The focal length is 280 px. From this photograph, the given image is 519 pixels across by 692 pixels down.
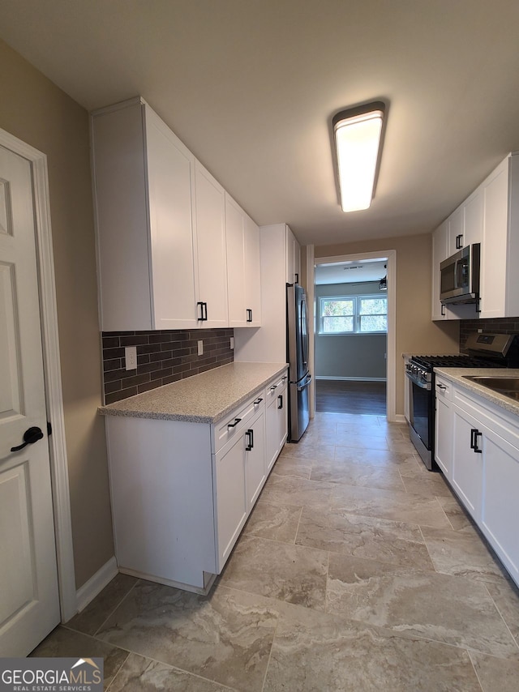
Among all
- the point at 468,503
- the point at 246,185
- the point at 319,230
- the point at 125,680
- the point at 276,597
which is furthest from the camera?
the point at 319,230

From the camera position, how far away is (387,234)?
3.56 m

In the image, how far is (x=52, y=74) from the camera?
120cm

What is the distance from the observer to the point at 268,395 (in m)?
2.30

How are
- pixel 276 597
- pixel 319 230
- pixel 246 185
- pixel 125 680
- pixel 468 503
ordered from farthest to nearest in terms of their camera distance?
1. pixel 319 230
2. pixel 246 185
3. pixel 468 503
4. pixel 276 597
5. pixel 125 680

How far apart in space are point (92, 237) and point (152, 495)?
136cm

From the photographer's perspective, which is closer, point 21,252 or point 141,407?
point 21,252

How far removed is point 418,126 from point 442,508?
2491 millimetres

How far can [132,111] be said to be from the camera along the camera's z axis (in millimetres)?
1351

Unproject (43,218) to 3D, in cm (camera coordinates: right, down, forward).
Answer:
(-91, -54, 119)

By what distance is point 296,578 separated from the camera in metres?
1.49

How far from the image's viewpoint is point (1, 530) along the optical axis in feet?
3.48

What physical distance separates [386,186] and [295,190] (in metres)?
0.74

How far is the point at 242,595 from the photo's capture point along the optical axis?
141cm

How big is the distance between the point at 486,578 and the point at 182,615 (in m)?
1.55

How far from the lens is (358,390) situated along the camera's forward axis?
5801 mm

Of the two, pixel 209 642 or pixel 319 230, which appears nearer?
pixel 209 642

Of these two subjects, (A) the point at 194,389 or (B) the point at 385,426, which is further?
(B) the point at 385,426

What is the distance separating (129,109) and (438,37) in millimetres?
1340

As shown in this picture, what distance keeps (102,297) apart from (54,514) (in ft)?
3.35

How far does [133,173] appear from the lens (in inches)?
54.0

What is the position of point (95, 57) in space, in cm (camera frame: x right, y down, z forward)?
(-66, -116, 113)

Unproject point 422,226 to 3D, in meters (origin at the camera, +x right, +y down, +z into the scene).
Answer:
(1.91, -1.40, 3.31)
